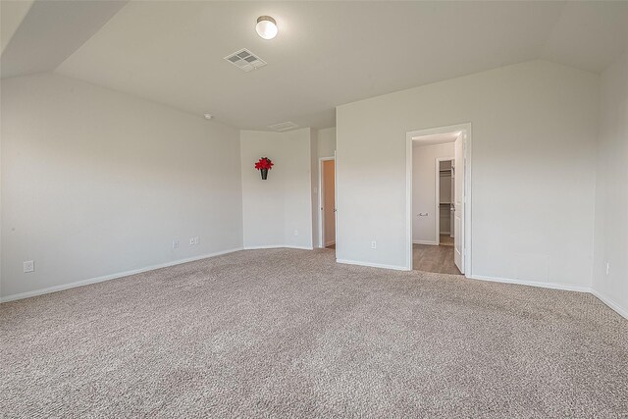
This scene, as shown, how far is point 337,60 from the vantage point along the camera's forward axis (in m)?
2.96

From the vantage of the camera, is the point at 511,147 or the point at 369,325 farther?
the point at 511,147

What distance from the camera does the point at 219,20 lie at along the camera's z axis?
228 centimetres

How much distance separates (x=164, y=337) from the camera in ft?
6.70

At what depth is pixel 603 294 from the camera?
103 inches

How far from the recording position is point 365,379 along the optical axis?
153 centimetres

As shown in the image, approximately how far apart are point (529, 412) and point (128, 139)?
513 cm

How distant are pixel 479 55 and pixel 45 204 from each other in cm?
546

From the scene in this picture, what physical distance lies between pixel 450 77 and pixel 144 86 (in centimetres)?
424

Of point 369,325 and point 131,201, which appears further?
point 131,201

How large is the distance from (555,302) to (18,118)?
6.21 m

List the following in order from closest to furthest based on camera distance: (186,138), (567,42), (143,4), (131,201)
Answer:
(143,4) → (567,42) → (131,201) → (186,138)

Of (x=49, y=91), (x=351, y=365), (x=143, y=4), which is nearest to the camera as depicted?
(x=351, y=365)

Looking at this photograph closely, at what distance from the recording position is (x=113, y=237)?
12.0ft

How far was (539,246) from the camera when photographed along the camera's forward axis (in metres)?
3.07

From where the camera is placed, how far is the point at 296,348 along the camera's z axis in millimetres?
1854

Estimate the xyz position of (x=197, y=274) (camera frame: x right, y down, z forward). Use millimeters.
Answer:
(-1757, 979, 3801)

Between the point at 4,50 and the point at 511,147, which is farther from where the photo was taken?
the point at 511,147

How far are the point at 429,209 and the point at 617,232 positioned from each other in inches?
153

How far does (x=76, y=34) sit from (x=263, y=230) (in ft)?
14.0

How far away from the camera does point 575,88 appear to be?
2.86 m

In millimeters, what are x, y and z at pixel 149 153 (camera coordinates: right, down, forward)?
(-2675, -910, 4094)

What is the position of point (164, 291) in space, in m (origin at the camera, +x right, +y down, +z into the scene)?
(-1.83, 1.01, 3.08)
